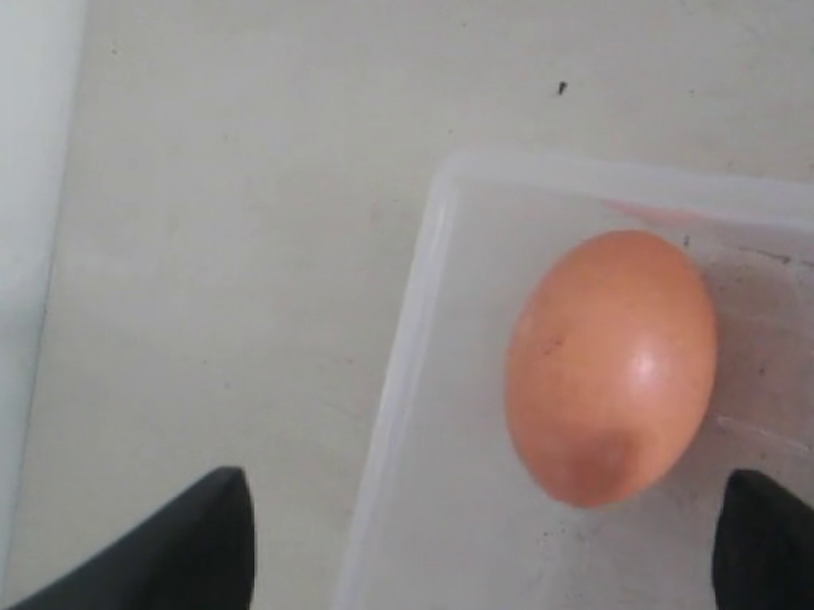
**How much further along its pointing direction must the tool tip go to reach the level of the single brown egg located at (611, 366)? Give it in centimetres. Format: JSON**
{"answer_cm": 2.6}

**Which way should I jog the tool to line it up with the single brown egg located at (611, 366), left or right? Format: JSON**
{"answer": "right"}

